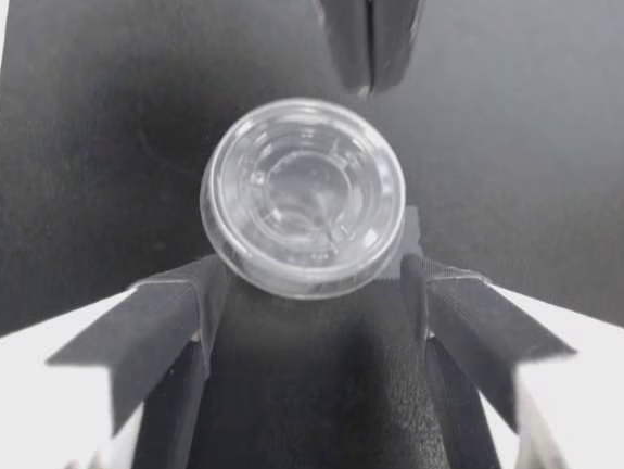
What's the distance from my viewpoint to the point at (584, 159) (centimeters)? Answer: 18.4 centimeters.
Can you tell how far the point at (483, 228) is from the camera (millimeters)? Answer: 171 millimeters.
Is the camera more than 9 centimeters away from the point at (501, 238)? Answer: Yes.
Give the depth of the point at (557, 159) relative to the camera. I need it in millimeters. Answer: 182 millimeters.
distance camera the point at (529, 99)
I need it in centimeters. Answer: 18.9 centimeters.
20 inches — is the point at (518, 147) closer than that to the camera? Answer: Yes.
